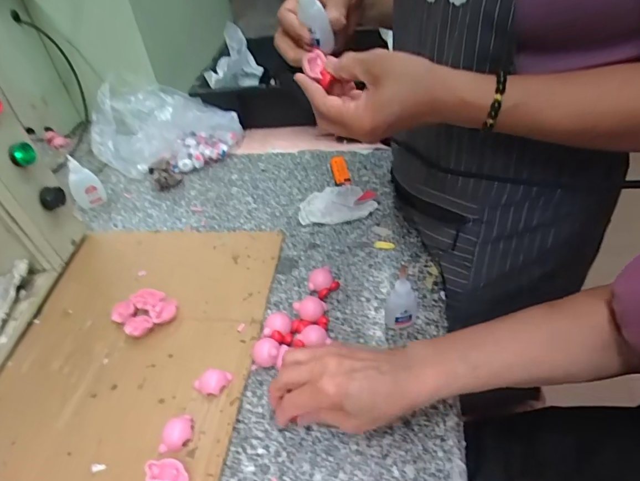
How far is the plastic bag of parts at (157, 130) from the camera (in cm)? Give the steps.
Opposite edges: (90, 126), (242, 138)
Physical size ≈ 28.0 cm
Size in the image = √((242 - 90)² + (138 - 126)²) = 152 px
Focal length ≈ 430 px
Distance = focal length × physical size / size in the image = 430 × 28.0 / 152 = 79.2 cm
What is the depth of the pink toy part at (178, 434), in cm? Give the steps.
Opposite edges: (175, 417), (175, 450)
Physical size ≈ 3.1 cm
Size in the image = 450 - 417 = 33 px
Distance = focal length × physical size / size in the image = 430 × 3.1 / 33 = 40.4 cm
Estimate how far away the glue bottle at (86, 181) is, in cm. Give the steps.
Opposite edges: (68, 154), (96, 206)
Physical size ≈ 9.4 cm
Size in the image = √((96 - 68)² + (206 - 154)²) = 59 px
Distance = focal length × physical size / size in the image = 430 × 9.4 / 59 = 68.5 cm
